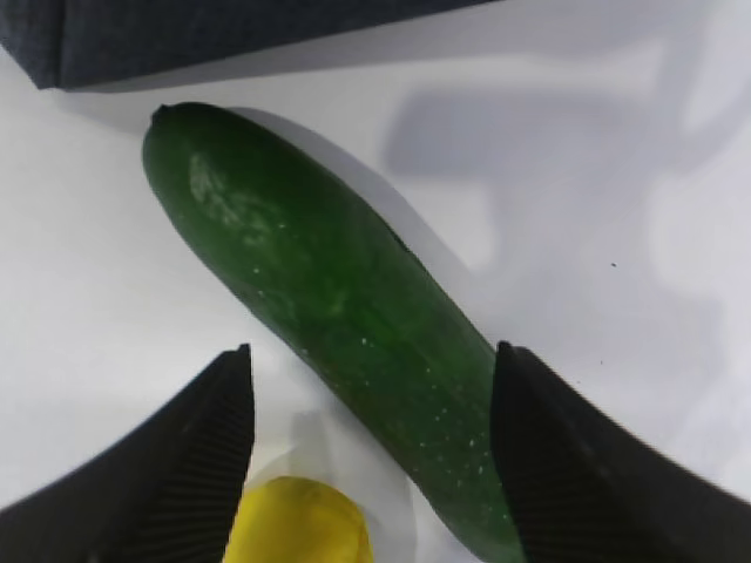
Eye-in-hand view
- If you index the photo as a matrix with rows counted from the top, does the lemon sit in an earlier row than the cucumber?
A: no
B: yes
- A
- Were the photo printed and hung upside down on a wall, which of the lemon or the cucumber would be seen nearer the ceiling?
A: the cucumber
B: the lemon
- B
